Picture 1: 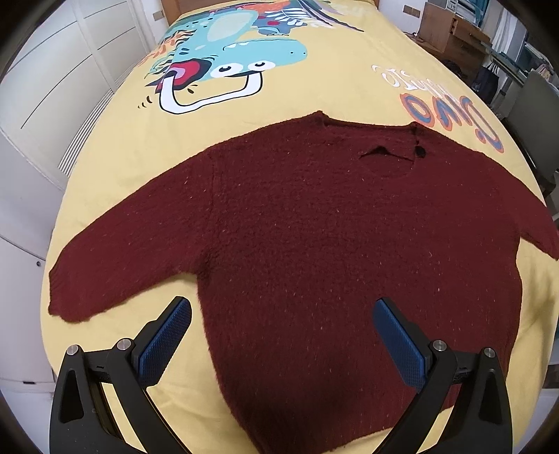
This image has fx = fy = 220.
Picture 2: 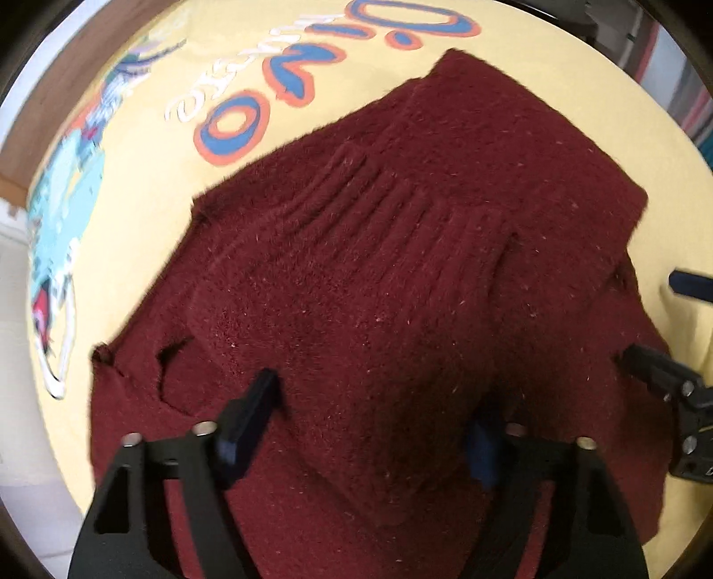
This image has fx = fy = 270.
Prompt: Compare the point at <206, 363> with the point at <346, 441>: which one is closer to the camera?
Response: the point at <346, 441>

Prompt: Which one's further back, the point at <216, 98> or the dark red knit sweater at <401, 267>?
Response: the point at <216, 98>

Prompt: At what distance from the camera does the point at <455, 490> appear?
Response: about 9.3cm

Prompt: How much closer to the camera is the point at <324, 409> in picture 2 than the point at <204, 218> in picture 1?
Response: 13.6cm

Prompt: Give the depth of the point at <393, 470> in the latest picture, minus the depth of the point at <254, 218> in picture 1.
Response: -14.3cm

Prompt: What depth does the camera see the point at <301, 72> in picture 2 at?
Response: about 16.4cm

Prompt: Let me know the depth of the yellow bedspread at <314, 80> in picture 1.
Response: about 35.4cm

